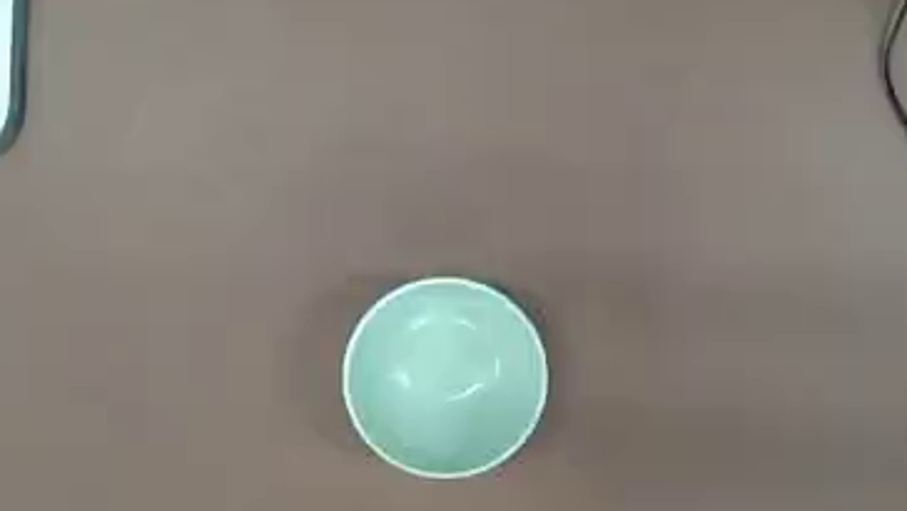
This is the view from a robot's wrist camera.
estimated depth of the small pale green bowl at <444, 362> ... 0.61 meters
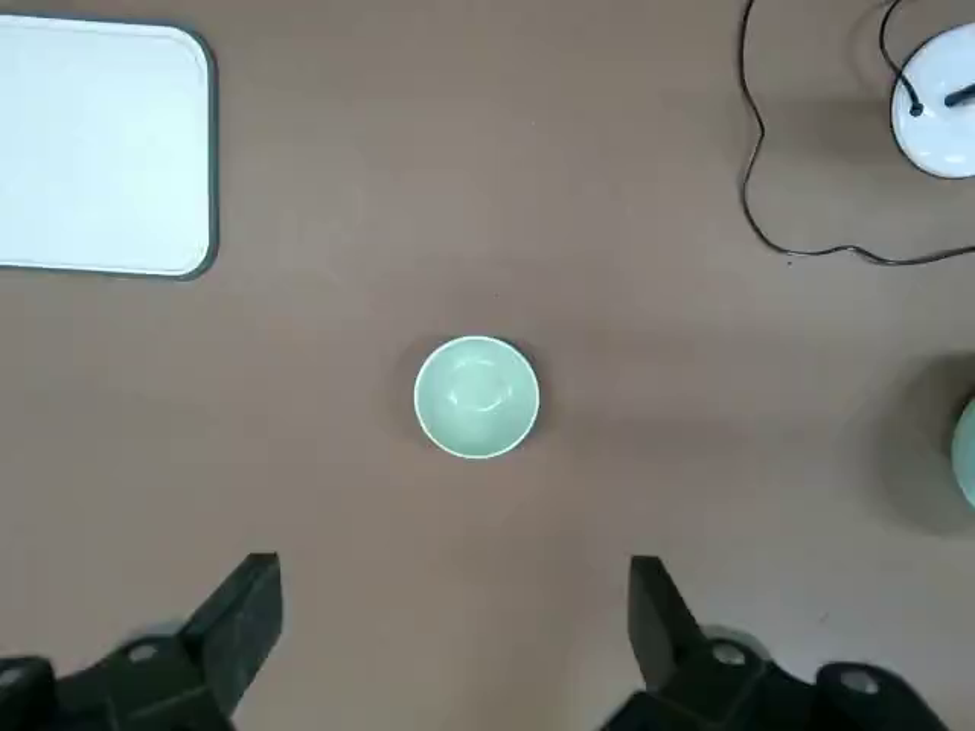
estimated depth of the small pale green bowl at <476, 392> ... 0.61 meters
